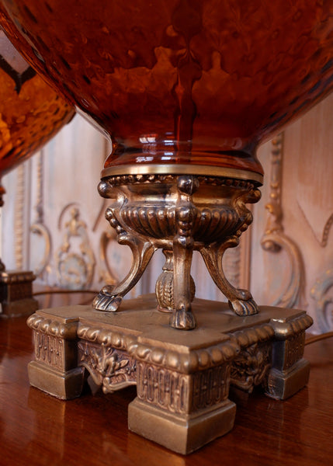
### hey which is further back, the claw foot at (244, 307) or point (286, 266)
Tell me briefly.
Point (286, 266), I'd say.

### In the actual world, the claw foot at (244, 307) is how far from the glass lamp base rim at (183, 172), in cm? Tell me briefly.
About 12.0 cm.

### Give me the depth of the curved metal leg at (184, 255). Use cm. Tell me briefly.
Depth: 45.7 cm.

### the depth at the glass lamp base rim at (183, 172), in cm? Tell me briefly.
Around 44.7 cm.

